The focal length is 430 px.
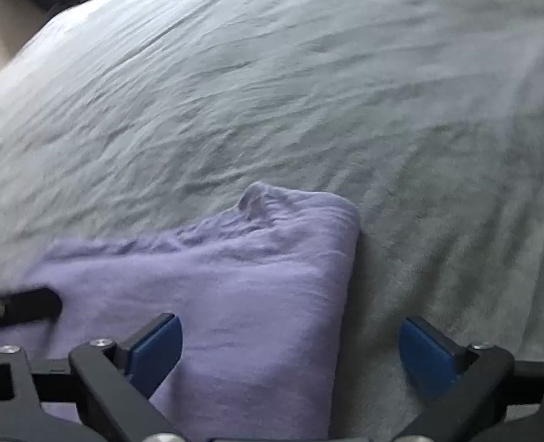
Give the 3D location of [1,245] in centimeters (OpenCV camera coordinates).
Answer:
(-24.4, 2.1, 32.8)

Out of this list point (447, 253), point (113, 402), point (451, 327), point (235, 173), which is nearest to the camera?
point (113, 402)

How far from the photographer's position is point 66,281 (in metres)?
0.218

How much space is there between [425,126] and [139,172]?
0.203m

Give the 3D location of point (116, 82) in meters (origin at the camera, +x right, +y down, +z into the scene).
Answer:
(-0.200, -0.176, 0.499)

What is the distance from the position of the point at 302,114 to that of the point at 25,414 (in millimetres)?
250

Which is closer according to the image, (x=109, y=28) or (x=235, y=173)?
(x=235, y=173)

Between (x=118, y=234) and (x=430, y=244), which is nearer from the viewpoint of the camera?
(x=430, y=244)

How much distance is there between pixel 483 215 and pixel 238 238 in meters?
0.108

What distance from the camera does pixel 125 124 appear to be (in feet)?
1.268

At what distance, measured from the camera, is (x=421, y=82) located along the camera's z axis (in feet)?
0.834

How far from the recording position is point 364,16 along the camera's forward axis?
36.1cm

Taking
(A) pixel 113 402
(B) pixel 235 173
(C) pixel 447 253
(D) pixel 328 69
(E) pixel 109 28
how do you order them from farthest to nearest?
(E) pixel 109 28 > (D) pixel 328 69 > (B) pixel 235 173 > (C) pixel 447 253 > (A) pixel 113 402

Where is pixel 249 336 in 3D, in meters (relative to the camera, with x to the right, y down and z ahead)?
(-0.008, 0.039, 0.142)

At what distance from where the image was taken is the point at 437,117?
223 mm

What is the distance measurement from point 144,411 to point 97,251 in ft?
0.607

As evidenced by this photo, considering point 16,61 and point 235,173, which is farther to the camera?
point 16,61

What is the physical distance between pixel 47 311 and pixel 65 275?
0.041 m

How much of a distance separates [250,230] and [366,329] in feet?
0.218

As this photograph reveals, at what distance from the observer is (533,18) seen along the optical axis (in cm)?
26.6

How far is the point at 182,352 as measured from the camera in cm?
14.7

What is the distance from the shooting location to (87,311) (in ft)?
0.603

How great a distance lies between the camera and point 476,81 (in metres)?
0.234
